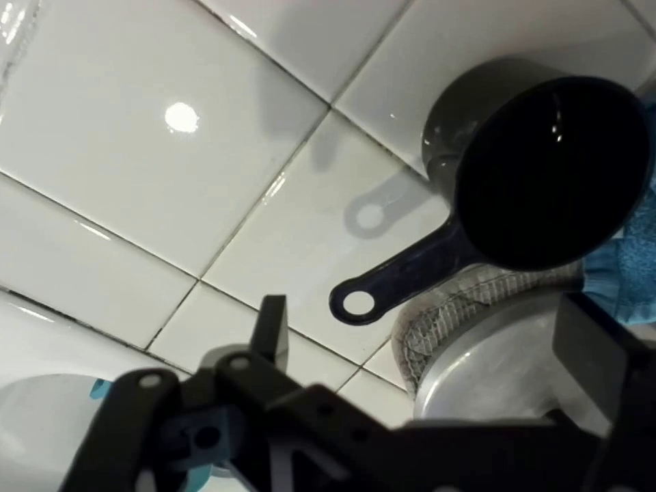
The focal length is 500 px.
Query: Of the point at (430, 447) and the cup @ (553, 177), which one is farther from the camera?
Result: cup @ (553, 177)
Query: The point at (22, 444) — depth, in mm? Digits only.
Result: 533
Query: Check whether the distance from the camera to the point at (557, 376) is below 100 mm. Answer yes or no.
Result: no
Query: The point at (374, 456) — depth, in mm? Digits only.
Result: 79
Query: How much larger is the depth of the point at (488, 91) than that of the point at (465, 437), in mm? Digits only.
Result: 91
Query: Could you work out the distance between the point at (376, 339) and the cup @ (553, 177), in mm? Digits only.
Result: 131
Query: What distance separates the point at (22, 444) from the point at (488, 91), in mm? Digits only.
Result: 583
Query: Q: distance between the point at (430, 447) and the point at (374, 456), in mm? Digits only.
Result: 10
